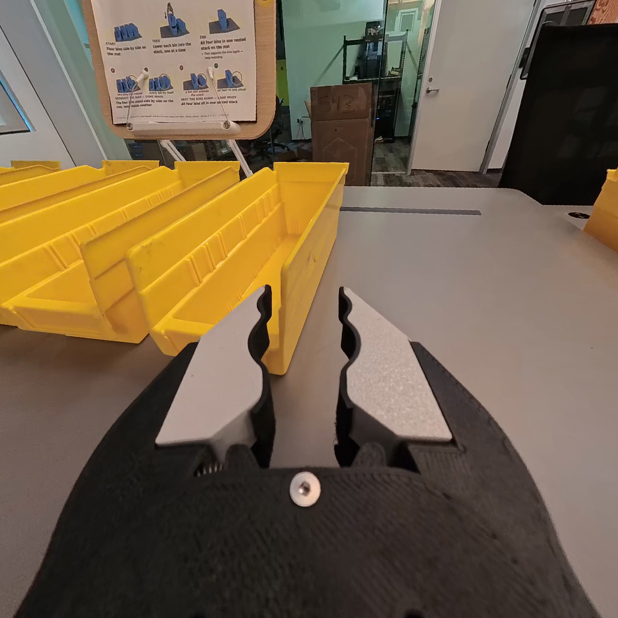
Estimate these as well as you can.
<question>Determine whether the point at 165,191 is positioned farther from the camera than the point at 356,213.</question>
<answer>nope</answer>
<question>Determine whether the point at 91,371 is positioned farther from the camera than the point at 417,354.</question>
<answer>yep</answer>
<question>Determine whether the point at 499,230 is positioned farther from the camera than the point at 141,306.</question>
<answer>yep</answer>
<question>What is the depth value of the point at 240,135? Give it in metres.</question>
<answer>0.456 m</answer>
